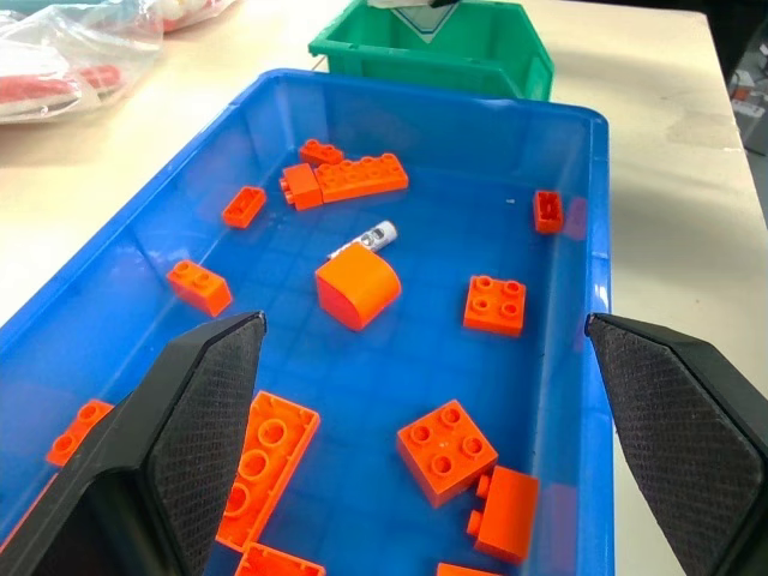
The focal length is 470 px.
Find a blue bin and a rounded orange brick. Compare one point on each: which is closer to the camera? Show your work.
Blue bin: at (594, 251), depth ~ 20.5 cm
Rounded orange brick: at (358, 288), depth ~ 23.9 cm
Compare the depths: 20.5 < 23.9
Closer: blue bin
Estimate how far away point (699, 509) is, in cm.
6.5
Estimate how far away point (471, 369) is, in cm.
23.4
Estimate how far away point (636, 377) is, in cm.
8.2
